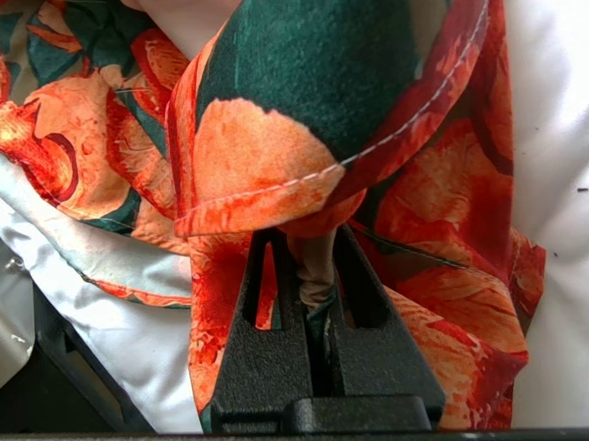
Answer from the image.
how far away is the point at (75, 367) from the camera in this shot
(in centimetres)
Around 26 centimetres.
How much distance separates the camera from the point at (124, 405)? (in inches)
11 inches, roughly.
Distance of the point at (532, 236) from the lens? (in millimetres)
It's 189 millimetres away.
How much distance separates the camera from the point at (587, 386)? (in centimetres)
The depth is 19 centimetres.
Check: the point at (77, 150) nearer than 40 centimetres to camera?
Yes.
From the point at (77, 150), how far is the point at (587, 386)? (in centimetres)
About 28 centimetres.
